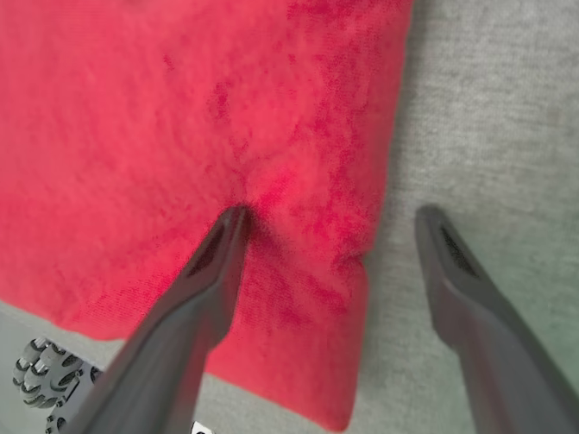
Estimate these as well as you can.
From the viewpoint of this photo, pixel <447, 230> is 4 in away.
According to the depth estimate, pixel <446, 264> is 3 in from the camera.
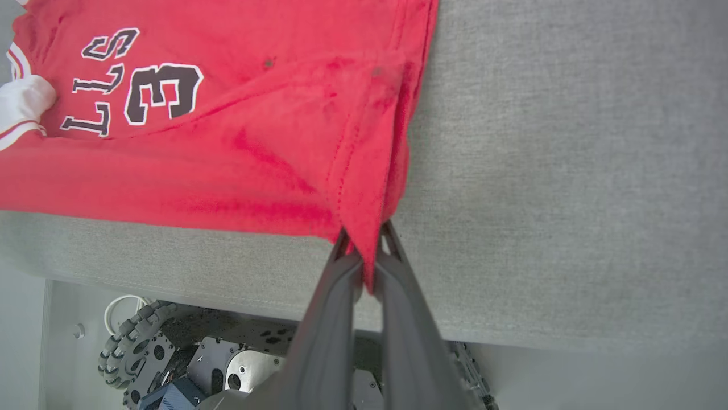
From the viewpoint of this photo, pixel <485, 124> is 6 in away.
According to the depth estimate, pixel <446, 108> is 6 in from the camera.
